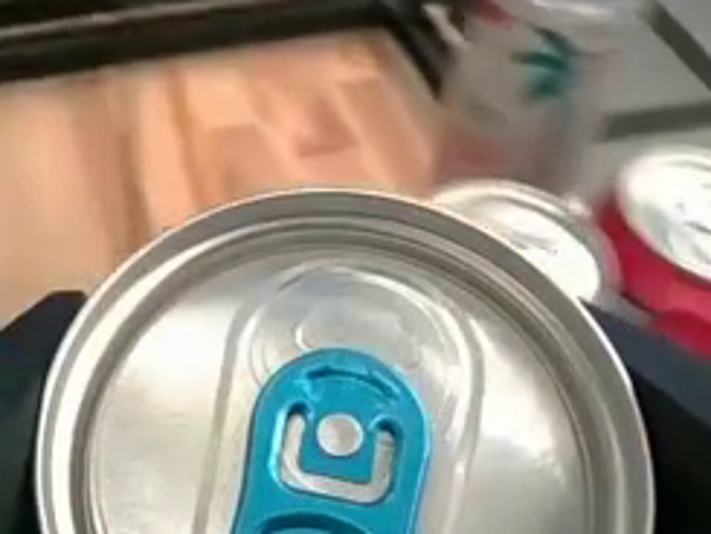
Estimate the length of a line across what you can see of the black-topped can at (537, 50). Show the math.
Real size ≈ 4.8 cm
Opposite edges: (465, 35), (610, 65)
Size in pixels = √((610 − 465)² + (65 − 35)²) = 148 px
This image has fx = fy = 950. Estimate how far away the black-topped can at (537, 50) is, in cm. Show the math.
Depth = focal length × real size / size in pixels = 950 × 4.8 / 148 = 30.8 cm
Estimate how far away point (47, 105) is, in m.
0.548
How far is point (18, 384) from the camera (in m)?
0.080
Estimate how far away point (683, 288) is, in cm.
26.0
